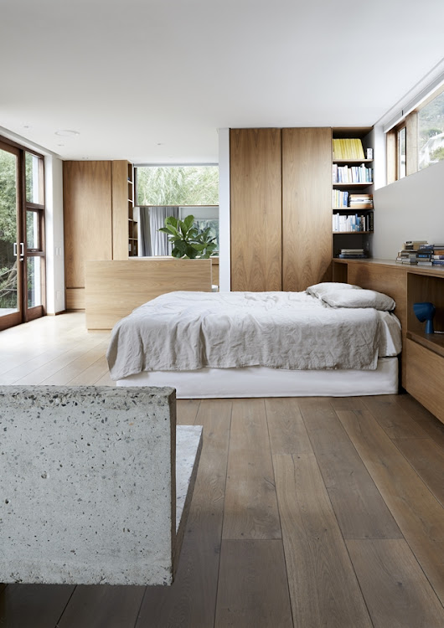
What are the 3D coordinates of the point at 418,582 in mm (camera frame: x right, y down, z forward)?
(526, 719, 1532)

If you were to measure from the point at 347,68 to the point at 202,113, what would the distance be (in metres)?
1.84

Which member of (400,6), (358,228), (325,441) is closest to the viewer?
(325,441)

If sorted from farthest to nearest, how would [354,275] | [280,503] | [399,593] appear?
[354,275] → [280,503] → [399,593]

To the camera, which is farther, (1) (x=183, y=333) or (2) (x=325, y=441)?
(1) (x=183, y=333)

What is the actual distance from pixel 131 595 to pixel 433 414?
197 centimetres

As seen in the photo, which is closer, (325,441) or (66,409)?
(66,409)

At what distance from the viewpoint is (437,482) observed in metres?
2.21

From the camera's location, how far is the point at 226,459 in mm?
2492

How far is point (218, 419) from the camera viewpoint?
3111 millimetres

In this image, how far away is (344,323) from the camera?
3512 mm

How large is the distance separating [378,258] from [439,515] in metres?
4.69

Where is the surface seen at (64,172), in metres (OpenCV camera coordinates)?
(-2.40, -2.16, 8.76)

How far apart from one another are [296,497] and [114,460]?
120 centimetres

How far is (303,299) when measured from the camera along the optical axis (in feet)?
15.4

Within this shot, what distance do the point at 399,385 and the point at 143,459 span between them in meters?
2.89

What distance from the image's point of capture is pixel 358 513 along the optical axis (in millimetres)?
1955

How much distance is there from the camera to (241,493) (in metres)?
2.14

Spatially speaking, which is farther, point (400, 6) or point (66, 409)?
point (400, 6)

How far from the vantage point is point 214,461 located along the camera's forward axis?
2459 mm

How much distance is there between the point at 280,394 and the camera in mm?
3553

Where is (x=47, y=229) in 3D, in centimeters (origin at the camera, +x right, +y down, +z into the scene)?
(-253, -123, 828)

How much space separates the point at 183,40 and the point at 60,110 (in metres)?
2.33
